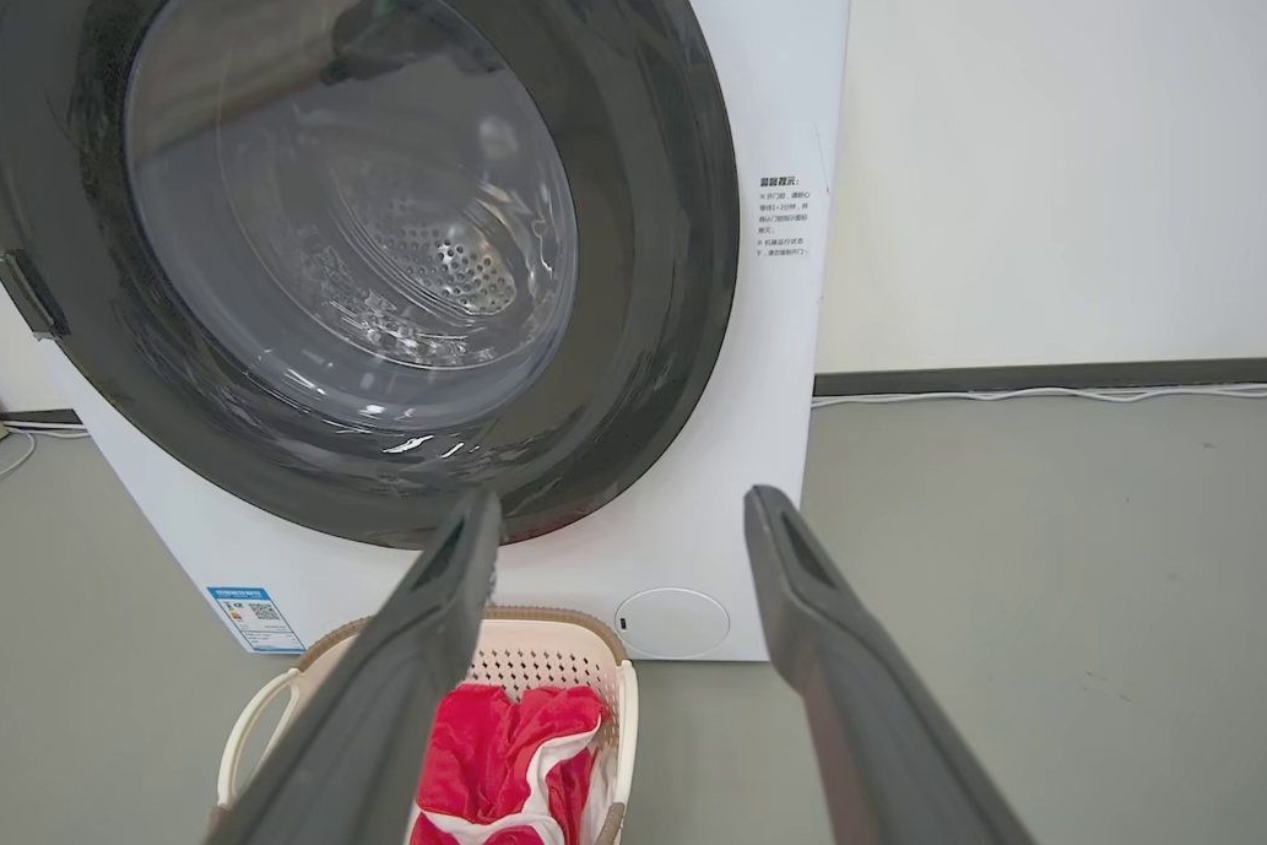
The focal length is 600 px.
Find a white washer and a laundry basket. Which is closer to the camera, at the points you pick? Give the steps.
White washer: at (92, 104), depth ≈ 36.3 cm
Laundry basket: at (545, 646), depth ≈ 56.0 cm
Depths: 36.3 < 56.0
Closer to the camera: white washer
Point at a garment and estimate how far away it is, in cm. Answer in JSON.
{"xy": [507, 769], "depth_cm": 49.2}
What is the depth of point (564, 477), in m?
0.48
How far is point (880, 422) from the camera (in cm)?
96.1
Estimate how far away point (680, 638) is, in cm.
61.0
